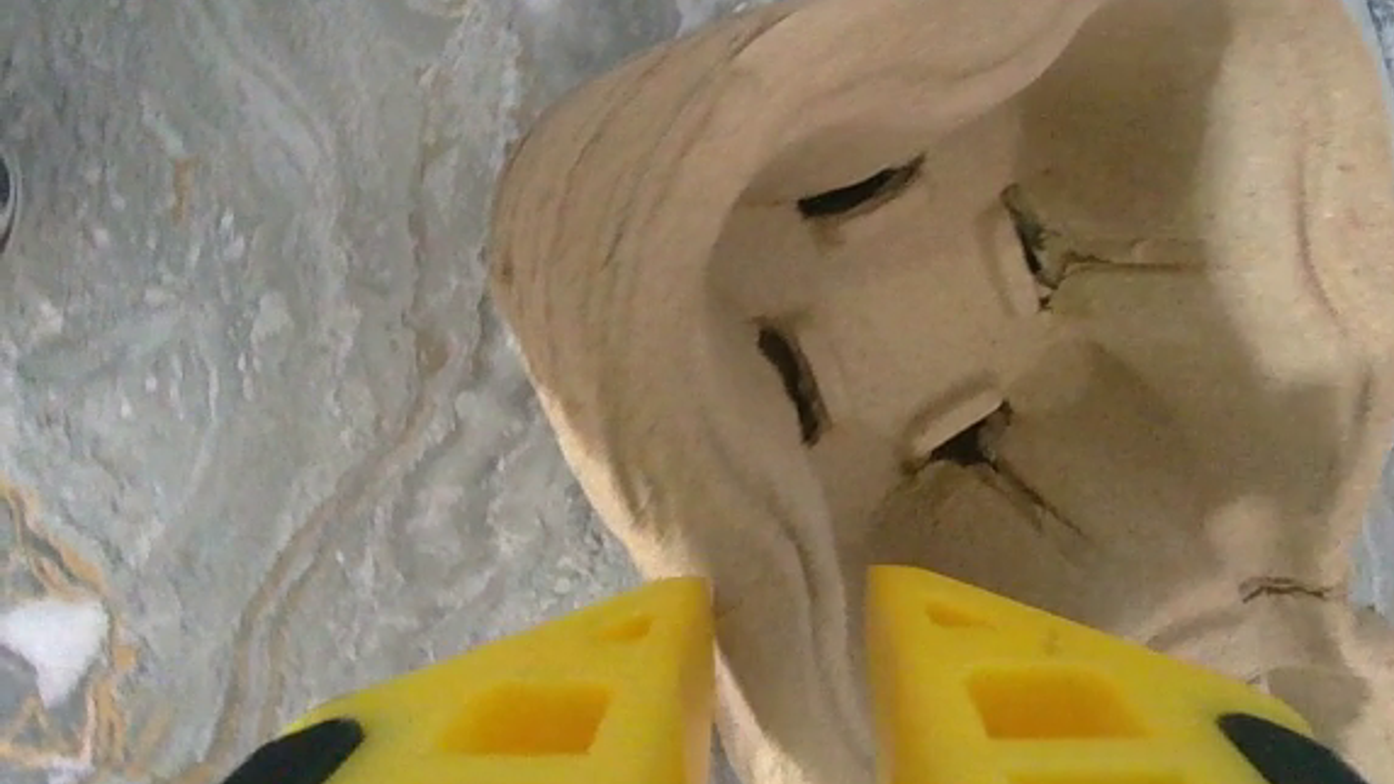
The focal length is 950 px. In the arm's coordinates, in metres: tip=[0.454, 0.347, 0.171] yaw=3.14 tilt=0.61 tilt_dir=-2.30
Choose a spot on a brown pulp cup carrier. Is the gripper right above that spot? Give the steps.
Brown pulp cup carrier: pixel (1105, 315)
Where the gripper would land: (785, 611)
Gap right in the image ≈ 0.061 m
Gap up in the image ≈ 0.026 m
Image right, in the arm's axes = (cos(yaw), sin(yaw)) = (cos(3.14), sin(3.14)) = (-1.000, 0.002)
Image up, in the arm's axes = (-sin(yaw), cos(yaw)) = (-0.002, -1.000)
Move = gap right · image right + gap up · image up = 0.061 · (-1.000, 0.002) + 0.026 · (-0.002, -1.000) = (-0.061, -0.026) m
New position = tip + move = (0.454, 0.347) + (-0.061, -0.026) = (0.393, 0.321) m
Distance to move = √((-0.061)² + (-0.026)²) = 0.066 m
Lined up (within 0.02 m)? 0.066 ≥ 0.02, so no
